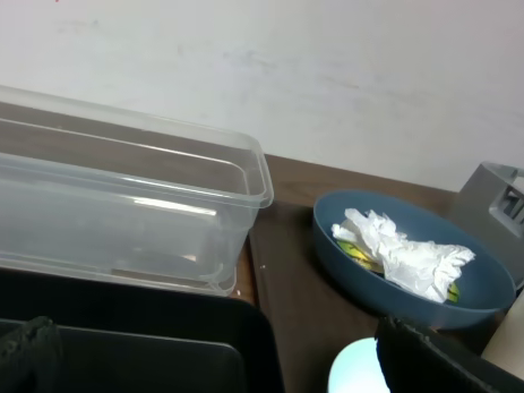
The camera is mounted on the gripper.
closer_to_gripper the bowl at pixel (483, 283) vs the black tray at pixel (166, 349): the black tray
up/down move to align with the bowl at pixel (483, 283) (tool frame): 16.7 cm down
